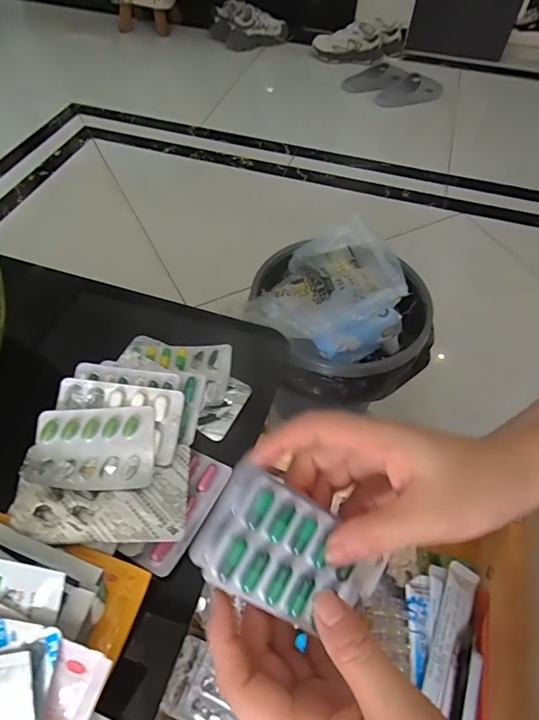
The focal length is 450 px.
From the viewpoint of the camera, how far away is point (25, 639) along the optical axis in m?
0.220

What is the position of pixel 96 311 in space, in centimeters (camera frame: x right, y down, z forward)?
(-27.9, -7.8, 72.3)

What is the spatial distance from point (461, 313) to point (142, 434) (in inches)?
37.74

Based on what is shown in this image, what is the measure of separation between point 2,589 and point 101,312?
21.56 inches

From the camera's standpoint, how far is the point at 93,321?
73.0cm

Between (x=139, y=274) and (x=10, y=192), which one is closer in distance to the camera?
(x=139, y=274)

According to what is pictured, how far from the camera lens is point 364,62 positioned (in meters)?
1.551

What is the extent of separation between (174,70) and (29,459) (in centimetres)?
160.3

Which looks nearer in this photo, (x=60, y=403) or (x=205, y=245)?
(x=60, y=403)

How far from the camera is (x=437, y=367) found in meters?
1.040

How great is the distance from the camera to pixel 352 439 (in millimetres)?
235

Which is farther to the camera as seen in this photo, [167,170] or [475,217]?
[167,170]

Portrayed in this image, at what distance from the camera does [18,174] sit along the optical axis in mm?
1178

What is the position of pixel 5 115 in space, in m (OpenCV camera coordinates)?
(-0.889, -0.822, 1.511)

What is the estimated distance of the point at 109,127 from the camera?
1320 millimetres

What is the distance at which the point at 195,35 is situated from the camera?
1620mm

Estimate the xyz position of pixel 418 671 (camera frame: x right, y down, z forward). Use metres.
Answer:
(0.127, 0.266, 0.384)

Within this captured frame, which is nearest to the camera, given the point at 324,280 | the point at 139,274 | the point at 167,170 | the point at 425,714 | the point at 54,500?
the point at 425,714

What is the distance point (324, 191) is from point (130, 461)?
1098mm

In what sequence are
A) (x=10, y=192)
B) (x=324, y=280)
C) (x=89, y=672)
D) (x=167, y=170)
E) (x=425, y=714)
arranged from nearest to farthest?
1. (x=425, y=714)
2. (x=89, y=672)
3. (x=324, y=280)
4. (x=10, y=192)
5. (x=167, y=170)

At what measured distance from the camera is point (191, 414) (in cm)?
33.2

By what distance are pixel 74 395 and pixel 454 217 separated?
3.654 ft

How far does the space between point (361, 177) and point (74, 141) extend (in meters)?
0.826
